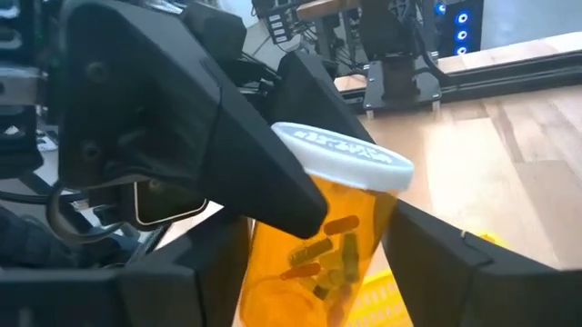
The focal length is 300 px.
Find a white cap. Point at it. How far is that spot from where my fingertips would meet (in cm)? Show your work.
Where the fingertips would meet: pixel (318, 213), depth ~ 10.9 cm
White cap: pixel (340, 158), depth ~ 7.6 cm
Forward = object depth - fingertip depth = 7.6 - 10.9 = -3.3 cm
Right of the fingertips ~ 0.2 cm
Down from the fingertips ~ -2.0 cm
Distance = sqrt(forward**2 + right**2 + down**2) = sqrt((-3.3)**2 + 0.2**2 + (-2.0)**2) = 3.9 cm
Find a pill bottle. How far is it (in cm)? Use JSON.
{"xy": [306, 272], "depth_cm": 8.7}
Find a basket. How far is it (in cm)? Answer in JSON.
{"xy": [378, 310], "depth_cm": 24.5}
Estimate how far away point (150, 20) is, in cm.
7.9
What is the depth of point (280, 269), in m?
0.088
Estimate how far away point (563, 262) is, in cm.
25.4
